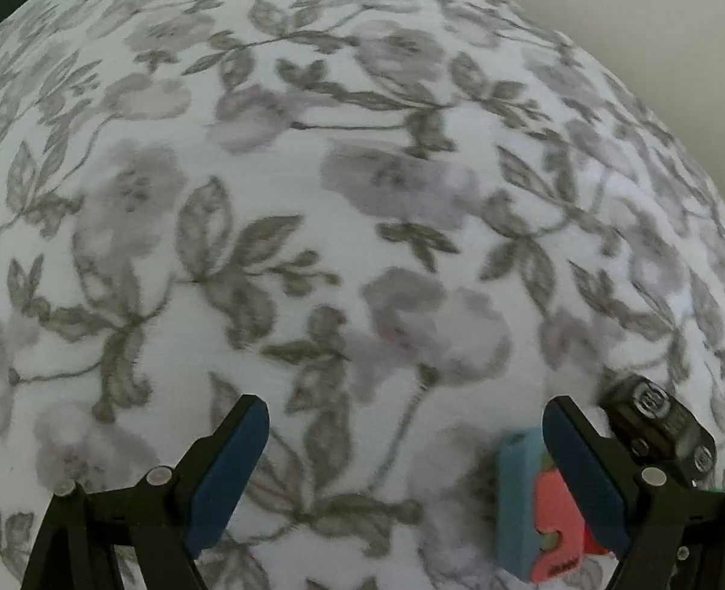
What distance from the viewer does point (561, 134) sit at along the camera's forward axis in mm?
207

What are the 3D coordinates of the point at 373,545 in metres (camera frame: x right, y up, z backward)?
(0.002, -0.099, -0.123)

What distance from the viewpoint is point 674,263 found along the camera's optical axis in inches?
7.11

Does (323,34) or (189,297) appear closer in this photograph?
(189,297)

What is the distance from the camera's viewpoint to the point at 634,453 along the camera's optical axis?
131mm

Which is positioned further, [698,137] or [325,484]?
[698,137]

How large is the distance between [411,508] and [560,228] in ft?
0.514

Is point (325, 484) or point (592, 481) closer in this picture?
point (592, 481)

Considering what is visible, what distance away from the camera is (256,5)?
0.207m

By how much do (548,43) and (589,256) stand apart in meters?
0.224

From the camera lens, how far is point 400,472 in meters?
0.134

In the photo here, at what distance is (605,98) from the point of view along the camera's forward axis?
9.33 inches

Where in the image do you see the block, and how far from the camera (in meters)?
(532,512), 0.117 meters

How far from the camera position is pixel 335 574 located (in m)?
0.117

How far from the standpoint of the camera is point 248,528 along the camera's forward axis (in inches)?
4.67

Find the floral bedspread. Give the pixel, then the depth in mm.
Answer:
(344, 185), 164 mm

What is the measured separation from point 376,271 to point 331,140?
0.067m

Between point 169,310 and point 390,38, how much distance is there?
218mm

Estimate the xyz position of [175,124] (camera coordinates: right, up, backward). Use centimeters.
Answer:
(-10.2, 8.9, -16.4)
